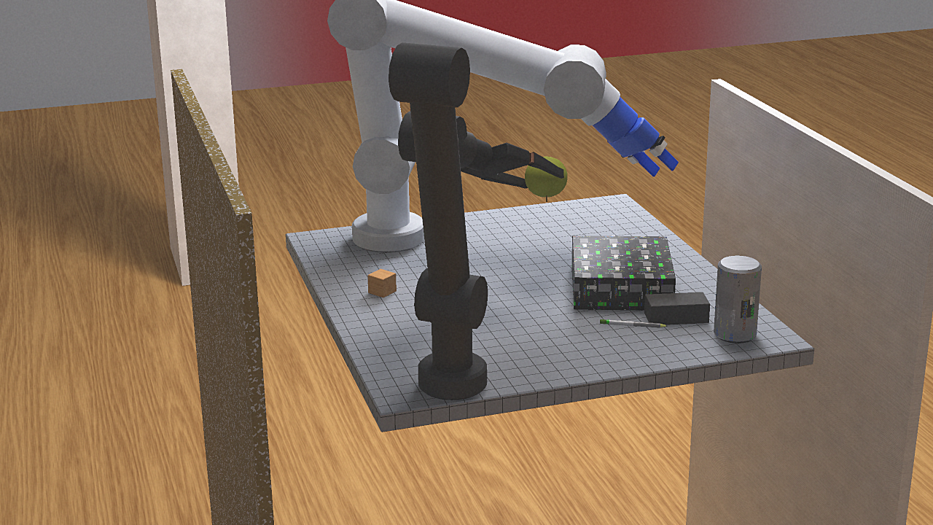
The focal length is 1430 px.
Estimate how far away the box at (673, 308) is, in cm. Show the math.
True size ≈ 10.3 cm
Endpoints: (644, 310), (709, 307)
Apparent size = √((709 − 644)² + (310 − 307)²) = 65 px
Depth = focal length × true size ÷ apparent size = 1430 × 10.3 ÷ 65 = 226.6 cm
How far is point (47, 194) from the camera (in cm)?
532.4
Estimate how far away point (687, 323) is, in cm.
227.4
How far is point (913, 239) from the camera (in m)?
2.213
